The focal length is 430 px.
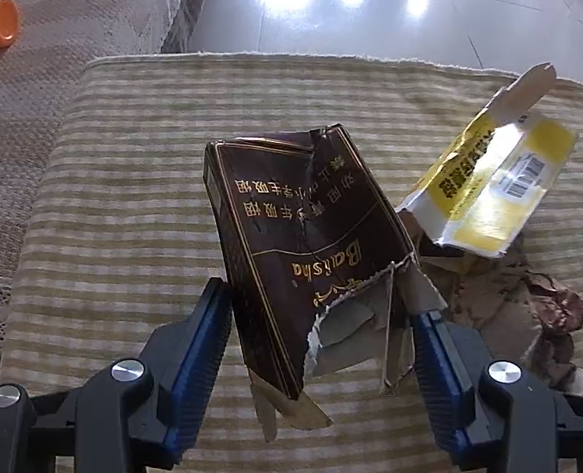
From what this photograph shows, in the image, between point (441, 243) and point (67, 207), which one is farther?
point (67, 207)

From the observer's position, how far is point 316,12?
41.74 inches

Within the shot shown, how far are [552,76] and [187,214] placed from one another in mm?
231

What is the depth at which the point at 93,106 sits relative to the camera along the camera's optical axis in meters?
0.26

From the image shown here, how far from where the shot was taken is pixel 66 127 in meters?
0.25

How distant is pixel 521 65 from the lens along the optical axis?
1.02 m

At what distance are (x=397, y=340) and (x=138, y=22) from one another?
18.76 inches

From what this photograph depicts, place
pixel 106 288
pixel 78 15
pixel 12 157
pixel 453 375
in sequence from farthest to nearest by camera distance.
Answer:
1. pixel 78 15
2. pixel 12 157
3. pixel 106 288
4. pixel 453 375

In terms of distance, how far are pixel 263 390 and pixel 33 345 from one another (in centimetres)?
14.3

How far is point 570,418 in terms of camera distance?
64 millimetres

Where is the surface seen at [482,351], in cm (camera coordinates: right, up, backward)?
(4.1, -2.6, -8.5)

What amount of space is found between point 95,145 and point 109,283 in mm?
95

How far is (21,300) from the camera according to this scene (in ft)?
0.65

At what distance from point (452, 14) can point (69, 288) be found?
1.30 meters

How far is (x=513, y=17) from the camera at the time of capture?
3.778ft

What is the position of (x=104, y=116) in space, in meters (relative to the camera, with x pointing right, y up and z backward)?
(-0.125, 0.076, -0.258)

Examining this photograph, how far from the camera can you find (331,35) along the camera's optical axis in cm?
101.1

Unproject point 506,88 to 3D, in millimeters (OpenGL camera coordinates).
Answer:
(129, 86, -223)

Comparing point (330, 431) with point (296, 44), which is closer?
point (330, 431)

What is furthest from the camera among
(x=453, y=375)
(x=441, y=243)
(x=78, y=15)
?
(x=78, y=15)

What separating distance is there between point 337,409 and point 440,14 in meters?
1.25

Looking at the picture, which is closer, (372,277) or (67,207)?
(372,277)

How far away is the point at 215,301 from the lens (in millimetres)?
110
